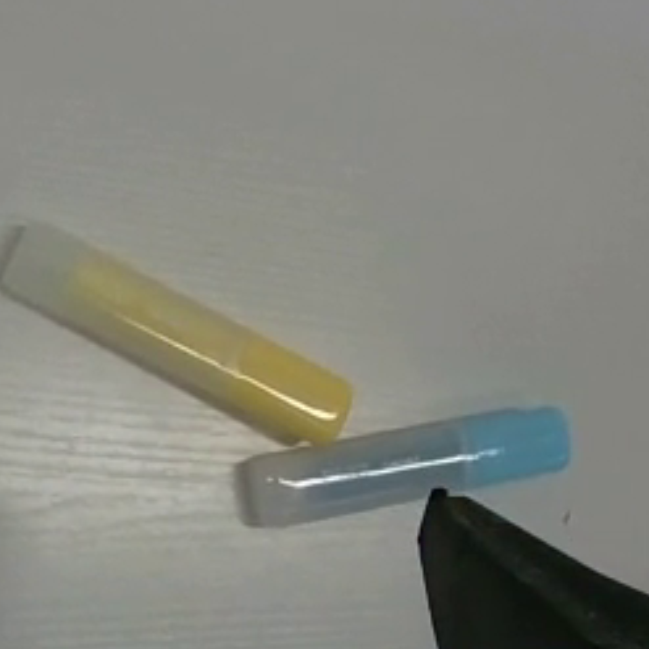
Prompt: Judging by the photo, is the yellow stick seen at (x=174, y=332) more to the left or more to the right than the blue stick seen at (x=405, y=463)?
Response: Left

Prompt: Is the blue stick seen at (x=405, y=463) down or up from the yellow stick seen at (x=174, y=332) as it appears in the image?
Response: Down

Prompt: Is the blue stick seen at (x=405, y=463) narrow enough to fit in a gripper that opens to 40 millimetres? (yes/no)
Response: Yes

